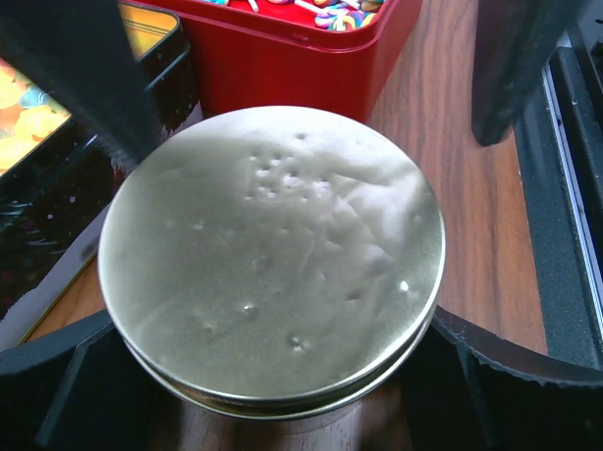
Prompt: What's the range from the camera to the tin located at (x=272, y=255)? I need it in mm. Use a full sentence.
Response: The depth at the tin located at (x=272, y=255) is 86 mm.

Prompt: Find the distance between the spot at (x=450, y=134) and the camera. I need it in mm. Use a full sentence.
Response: The photo places the spot at (x=450, y=134) at a depth of 208 mm.

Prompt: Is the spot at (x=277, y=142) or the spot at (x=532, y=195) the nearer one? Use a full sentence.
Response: Of the spot at (x=277, y=142) and the spot at (x=532, y=195), the lower depth value goes to the spot at (x=277, y=142).

